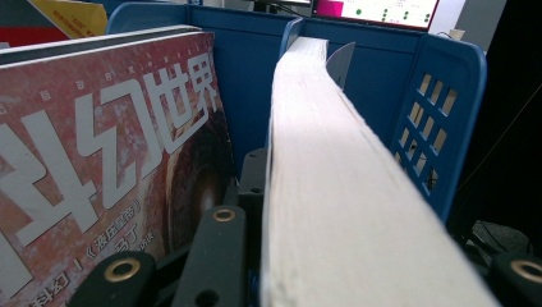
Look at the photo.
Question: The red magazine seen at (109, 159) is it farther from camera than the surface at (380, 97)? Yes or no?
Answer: no

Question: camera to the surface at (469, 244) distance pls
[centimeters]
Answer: The camera is 123.2 centimeters from the surface at (469, 244).

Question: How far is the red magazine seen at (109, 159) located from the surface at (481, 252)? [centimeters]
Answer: I'd say 153.8 centimeters.

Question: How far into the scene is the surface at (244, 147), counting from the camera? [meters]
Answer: Depth: 0.239 meters.

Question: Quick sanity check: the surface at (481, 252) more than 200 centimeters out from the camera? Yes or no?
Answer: no

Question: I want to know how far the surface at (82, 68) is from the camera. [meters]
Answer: It's roughly 0.092 meters from the lens.

